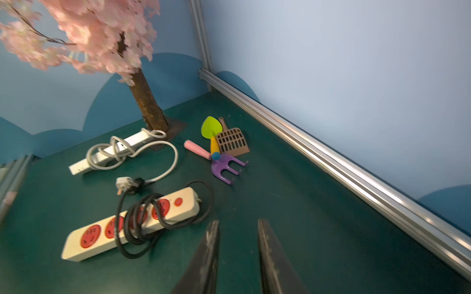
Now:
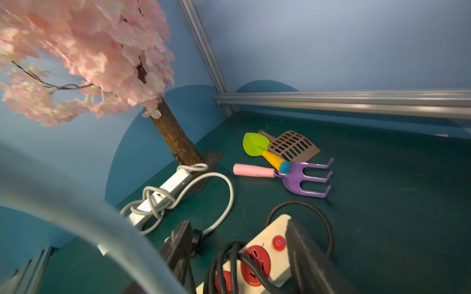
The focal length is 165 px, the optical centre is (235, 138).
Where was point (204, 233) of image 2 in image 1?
[146, 182]
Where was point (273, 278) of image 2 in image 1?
[166, 218]
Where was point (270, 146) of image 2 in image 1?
[217, 135]
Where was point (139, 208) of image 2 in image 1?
[105, 150]
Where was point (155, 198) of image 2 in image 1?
[119, 147]
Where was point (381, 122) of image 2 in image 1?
hidden
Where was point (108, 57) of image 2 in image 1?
[92, 31]
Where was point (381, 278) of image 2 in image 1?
[225, 234]
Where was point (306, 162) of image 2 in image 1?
[234, 157]
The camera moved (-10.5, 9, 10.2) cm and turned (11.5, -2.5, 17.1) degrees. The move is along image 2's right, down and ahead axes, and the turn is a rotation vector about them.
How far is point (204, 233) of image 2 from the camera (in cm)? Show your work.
Same point in image 1: (146, 182)
Lens distortion: small, but non-square pixels can throw off triangulation
Depth ≈ 31.1 cm
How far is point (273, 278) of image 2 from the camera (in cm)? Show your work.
Same point in image 1: (166, 218)
Lens distortion: small, but non-square pixels can throw off triangulation
Depth ≈ 17.8 cm
